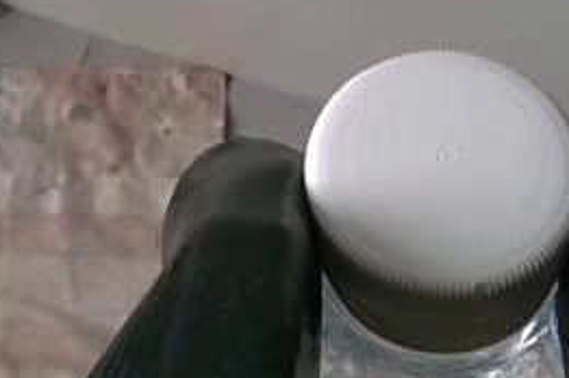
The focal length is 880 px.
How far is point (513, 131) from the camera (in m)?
0.085
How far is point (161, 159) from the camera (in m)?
0.795
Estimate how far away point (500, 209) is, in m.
0.080
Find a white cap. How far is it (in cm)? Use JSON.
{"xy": [441, 164], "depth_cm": 8.3}
